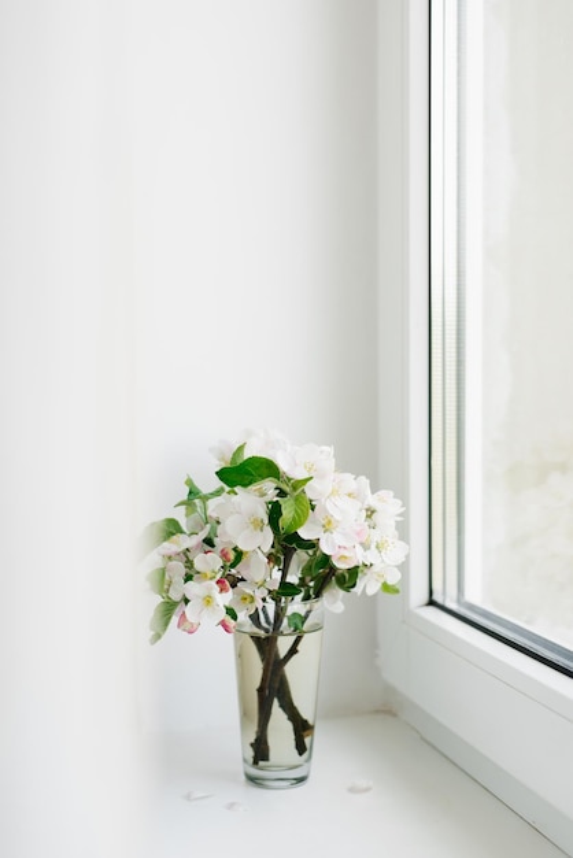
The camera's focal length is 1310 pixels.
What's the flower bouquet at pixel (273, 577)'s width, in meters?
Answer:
Maybe 0.189 meters.
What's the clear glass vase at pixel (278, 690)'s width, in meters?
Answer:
Maybe 0.063 meters.
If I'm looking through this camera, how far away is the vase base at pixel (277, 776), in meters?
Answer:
About 1.050 meters from the camera.
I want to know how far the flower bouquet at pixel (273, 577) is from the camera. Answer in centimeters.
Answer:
The depth is 105.9 centimeters.
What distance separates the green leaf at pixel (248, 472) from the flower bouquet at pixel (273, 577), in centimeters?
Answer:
They're about 10.6 centimeters apart.
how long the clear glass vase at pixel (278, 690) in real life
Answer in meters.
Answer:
It's about 0.150 meters long.
